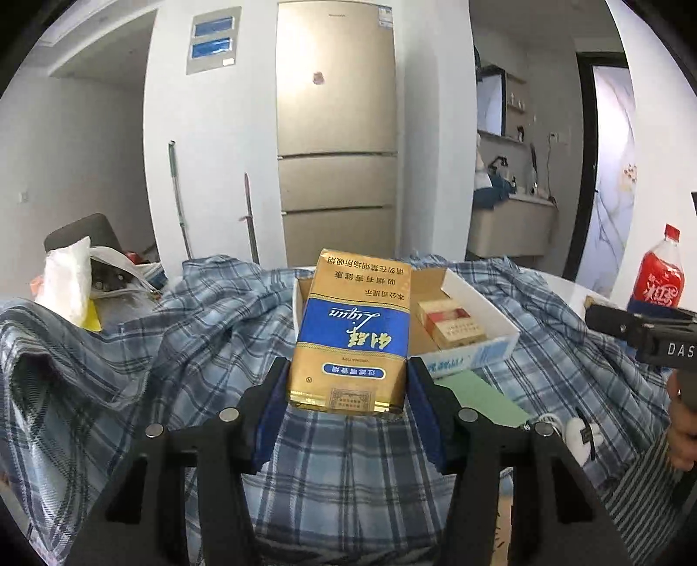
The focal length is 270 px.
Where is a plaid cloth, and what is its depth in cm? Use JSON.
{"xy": [340, 469], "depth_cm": 17.1}
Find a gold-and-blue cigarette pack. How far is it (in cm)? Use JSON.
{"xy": [352, 330], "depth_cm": 12.0}
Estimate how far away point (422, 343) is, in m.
0.31
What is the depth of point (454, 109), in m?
1.05
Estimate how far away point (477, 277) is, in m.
0.45
